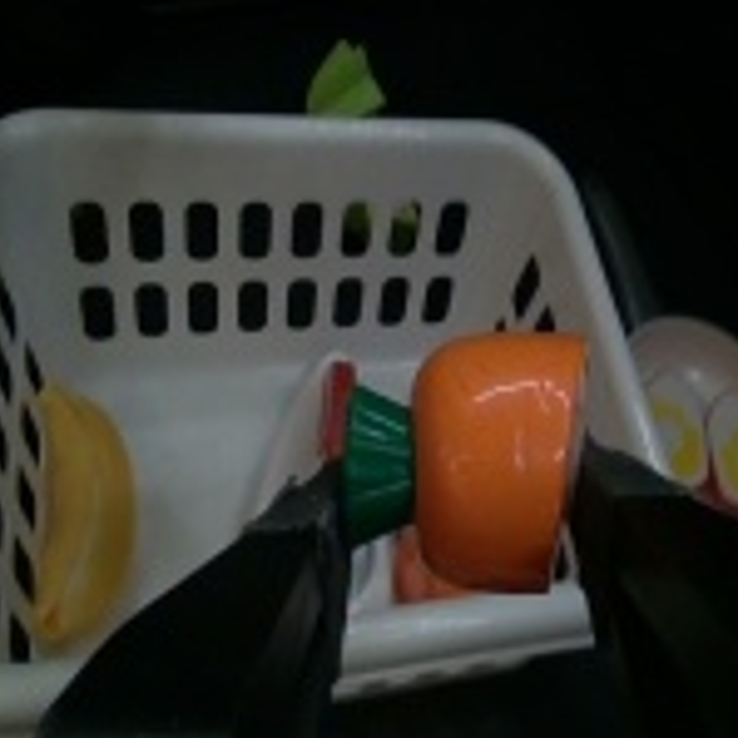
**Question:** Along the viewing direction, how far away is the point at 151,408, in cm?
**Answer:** Around 40.5 cm

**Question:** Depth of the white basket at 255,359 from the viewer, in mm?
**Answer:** Around 422 mm

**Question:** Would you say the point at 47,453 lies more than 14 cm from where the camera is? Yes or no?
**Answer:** Yes

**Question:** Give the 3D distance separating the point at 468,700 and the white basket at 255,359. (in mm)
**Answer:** Around 173 mm

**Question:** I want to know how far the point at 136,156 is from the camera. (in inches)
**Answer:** Around 13.5 in

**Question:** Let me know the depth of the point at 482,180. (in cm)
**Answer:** Around 38.1 cm

